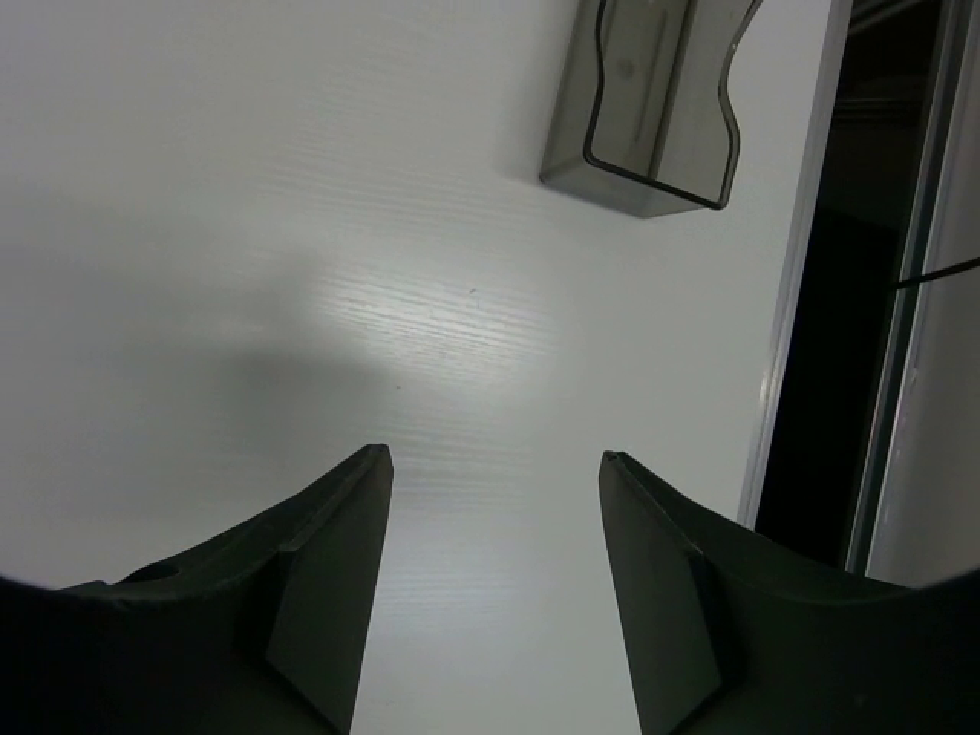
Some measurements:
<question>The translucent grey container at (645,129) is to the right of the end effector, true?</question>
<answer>yes</answer>
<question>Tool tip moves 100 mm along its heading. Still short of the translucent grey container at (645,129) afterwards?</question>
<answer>yes</answer>
